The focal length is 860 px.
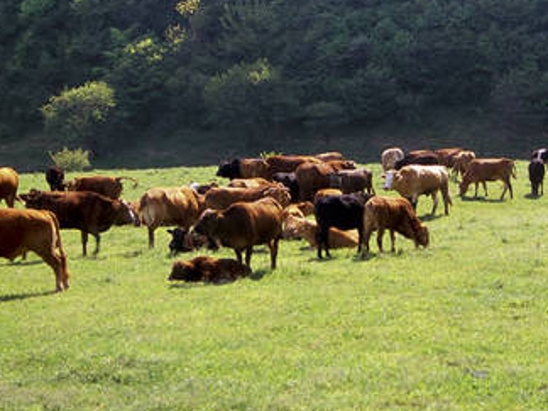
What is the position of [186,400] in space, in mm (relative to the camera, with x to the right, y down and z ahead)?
(-919, 2095, 9562)

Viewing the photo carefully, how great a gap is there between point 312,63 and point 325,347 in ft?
195

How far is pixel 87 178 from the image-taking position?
26.6 meters

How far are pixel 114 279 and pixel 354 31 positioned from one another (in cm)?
5706

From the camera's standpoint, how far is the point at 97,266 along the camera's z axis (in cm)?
1902

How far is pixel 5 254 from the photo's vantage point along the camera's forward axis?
15827 mm

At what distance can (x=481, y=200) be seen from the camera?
28813mm

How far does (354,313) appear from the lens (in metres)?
13.4

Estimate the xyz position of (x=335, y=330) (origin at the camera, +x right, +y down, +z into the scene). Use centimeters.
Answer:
(91, 179, 1239)

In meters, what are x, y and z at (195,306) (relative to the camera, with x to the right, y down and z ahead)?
(-1.25, 1.64, 14.32)

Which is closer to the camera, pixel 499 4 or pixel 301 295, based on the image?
pixel 301 295

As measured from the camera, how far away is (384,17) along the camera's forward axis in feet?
233

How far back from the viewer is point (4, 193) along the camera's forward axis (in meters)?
26.8

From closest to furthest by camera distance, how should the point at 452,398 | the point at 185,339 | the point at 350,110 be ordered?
the point at 452,398
the point at 185,339
the point at 350,110

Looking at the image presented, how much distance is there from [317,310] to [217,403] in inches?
179

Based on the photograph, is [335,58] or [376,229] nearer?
[376,229]

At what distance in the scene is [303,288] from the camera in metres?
15.6

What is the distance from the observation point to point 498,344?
36.9 feet

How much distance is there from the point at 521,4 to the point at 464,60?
7.12 meters

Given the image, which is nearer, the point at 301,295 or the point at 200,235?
the point at 301,295

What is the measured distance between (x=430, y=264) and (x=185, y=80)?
182 ft

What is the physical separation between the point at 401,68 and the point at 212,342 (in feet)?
193

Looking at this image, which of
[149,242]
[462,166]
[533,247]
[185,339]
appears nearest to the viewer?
[185,339]
